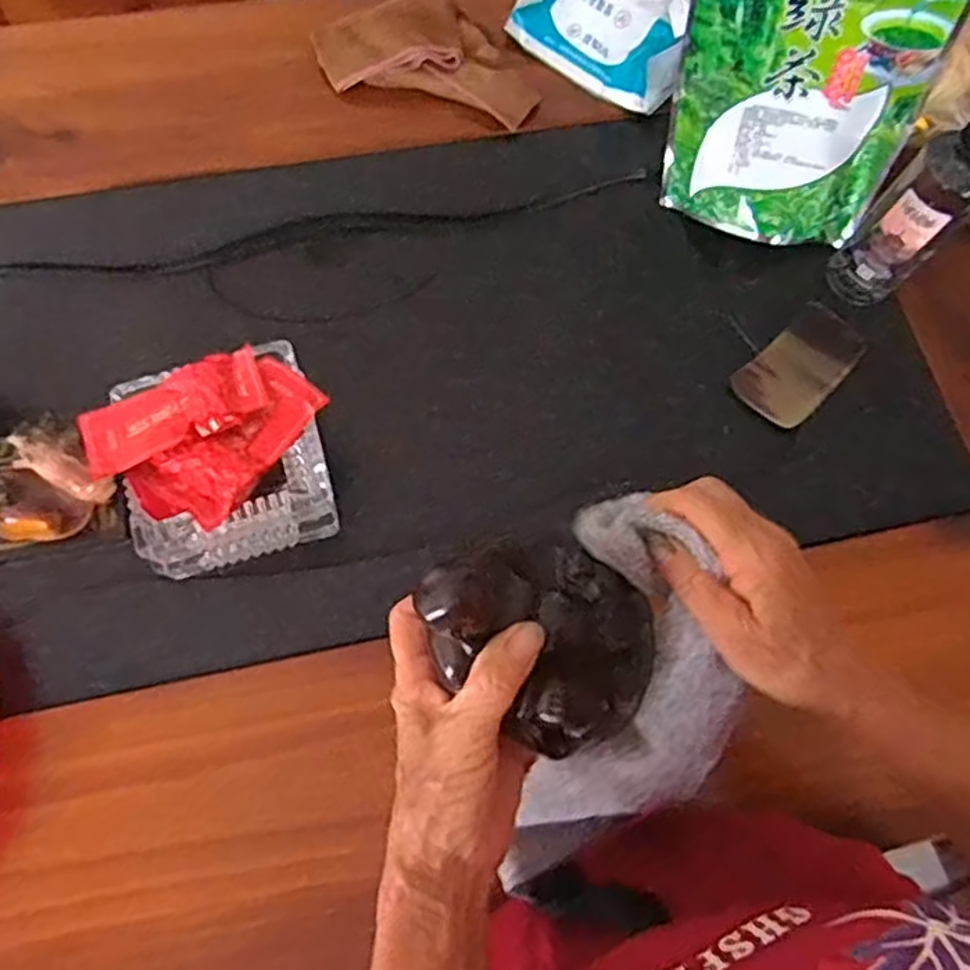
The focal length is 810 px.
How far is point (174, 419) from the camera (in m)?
0.496
